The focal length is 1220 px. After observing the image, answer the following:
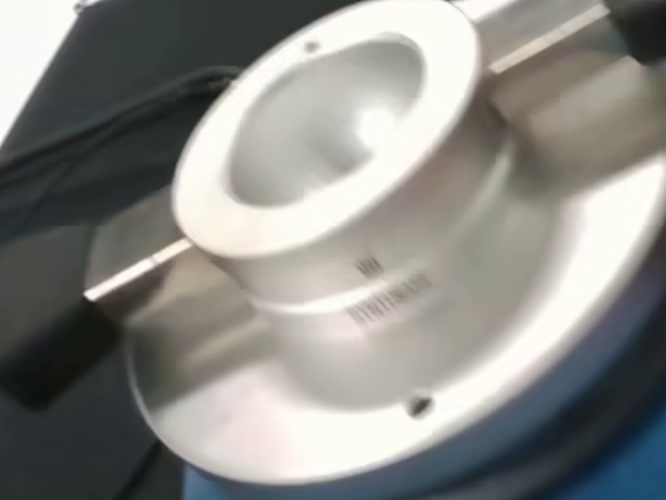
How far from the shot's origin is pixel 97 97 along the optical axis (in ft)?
2.093

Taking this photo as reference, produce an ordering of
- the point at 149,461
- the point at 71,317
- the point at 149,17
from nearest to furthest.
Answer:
the point at 71,317, the point at 149,461, the point at 149,17

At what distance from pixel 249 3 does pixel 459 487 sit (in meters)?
0.416

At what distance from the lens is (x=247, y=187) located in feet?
0.888

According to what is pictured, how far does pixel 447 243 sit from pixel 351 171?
0.115 ft

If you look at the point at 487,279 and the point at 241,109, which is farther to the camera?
the point at 241,109

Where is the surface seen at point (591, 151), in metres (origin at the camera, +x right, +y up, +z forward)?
(0.054, 0.021, 0.251)

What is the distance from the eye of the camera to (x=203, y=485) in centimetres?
30.8

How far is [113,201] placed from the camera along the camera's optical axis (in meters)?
0.555

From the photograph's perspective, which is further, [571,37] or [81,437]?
[81,437]

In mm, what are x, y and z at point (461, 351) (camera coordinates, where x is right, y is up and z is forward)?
(25, -20, 237)

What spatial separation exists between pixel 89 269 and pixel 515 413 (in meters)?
0.111

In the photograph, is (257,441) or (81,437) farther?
(81,437)

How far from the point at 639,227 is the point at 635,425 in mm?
42

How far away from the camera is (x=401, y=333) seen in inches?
9.83

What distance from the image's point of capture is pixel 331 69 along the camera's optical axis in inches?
11.08

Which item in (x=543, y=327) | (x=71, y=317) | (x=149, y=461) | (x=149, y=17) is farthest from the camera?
(x=149, y=17)

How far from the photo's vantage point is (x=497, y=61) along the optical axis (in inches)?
9.86

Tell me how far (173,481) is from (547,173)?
205 mm

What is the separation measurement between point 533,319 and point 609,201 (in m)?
0.030

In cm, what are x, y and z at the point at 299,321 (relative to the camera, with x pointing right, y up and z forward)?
(-0.7, -1.5, 26.1)

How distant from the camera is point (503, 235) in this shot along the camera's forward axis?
0.818 feet

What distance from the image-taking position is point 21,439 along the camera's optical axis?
0.474 m
